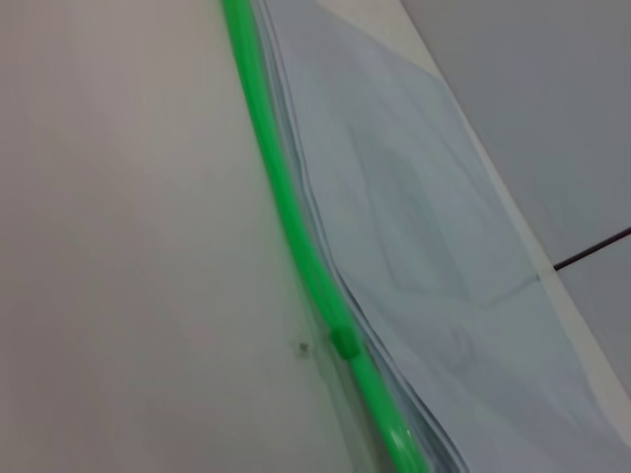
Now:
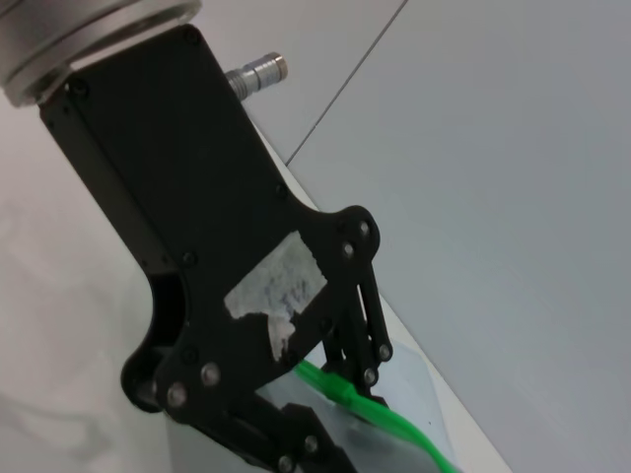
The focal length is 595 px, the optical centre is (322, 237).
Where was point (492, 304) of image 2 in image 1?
[538, 45]
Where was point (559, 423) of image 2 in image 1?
[579, 165]
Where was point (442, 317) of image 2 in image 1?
[480, 60]
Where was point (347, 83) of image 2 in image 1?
out of view
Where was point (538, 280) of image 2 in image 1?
[594, 20]
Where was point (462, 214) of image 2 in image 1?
out of view
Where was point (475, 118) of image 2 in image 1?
out of view
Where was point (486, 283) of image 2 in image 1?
[537, 23]
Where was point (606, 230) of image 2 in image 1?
out of view
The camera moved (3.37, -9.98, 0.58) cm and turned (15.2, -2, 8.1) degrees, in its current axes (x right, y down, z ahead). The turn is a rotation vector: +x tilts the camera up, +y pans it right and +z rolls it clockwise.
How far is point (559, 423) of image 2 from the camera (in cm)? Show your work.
Match in image 1: (579, 165)
Lens distortion: small
Without the rotation = (579, 165) rotated by (-15.2, 2, -8.1) degrees = (601, 286)
Disparity in y = 286 - 423 = -137 px
Pixels from centre = 286 - 237 = 49 px
Depth = (focal length * move down - pixels from centre * move ahead) / disparity = (595 * (-9.98) - 49 * 0.58) / (-137) = (-5938.1 - 28.42) / (-137) = -5966.52 / (-137) = 43.6 cm
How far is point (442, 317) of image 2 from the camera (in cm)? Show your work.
Match in image 1: (480, 60)
Lens distortion: small
Without the rotation = (480, 60) rotated by (-15.2, 2, -8.1) degrees = (480, 201)
Disparity in y = 201 - 317 = -116 px
Pixels from centre = 201 - 237 = -36 px
Depth = (focal length * move down - pixels from centre * move ahead) / disparity = (595 * (-9.98) - (-36) * 0.58) / (-116) = (-5938.1 - (-20.88)) / (-116) = -5917.22 / (-116) = 51.0 cm
